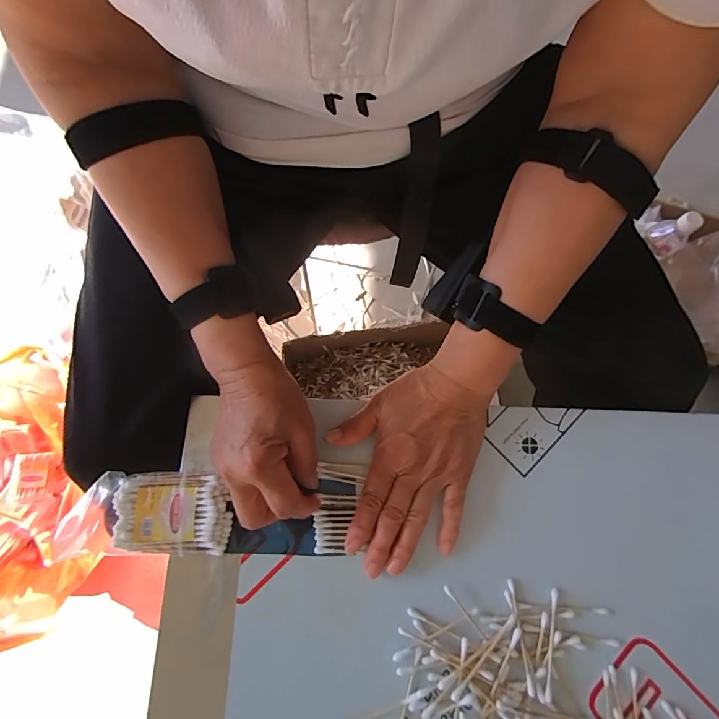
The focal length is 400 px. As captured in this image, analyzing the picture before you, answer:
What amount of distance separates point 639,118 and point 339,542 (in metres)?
0.341

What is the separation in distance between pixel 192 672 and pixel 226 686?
0.027 meters

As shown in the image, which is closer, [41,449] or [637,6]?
[637,6]

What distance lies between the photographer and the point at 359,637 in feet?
1.002

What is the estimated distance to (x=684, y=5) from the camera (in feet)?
0.567

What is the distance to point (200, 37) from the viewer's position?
0.538 feet

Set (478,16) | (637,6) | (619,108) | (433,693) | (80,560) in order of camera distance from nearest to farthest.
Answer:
(478,16), (637,6), (619,108), (433,693), (80,560)

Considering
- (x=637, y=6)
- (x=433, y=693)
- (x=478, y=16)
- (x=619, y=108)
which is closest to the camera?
(x=478, y=16)

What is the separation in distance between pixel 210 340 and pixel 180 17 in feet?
0.578

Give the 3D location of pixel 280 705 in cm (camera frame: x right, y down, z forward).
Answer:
(-5.8, 25.5, 29.4)

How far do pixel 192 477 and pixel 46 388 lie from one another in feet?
1.522

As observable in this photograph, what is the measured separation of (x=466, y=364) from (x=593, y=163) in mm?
148

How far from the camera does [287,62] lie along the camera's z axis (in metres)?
0.171

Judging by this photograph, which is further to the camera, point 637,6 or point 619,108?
point 619,108

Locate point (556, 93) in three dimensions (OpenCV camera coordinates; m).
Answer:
(0.124, -0.168, 0.251)

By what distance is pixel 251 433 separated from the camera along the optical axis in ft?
0.882

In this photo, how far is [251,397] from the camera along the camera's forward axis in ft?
0.913

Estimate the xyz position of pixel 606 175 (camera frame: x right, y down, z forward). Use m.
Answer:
(0.145, -0.108, 0.235)

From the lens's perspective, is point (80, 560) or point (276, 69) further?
point (80, 560)

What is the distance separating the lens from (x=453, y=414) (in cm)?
31.3

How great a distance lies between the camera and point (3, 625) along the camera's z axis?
599mm

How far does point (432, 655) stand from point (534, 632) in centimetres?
8.1

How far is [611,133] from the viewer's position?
229 mm
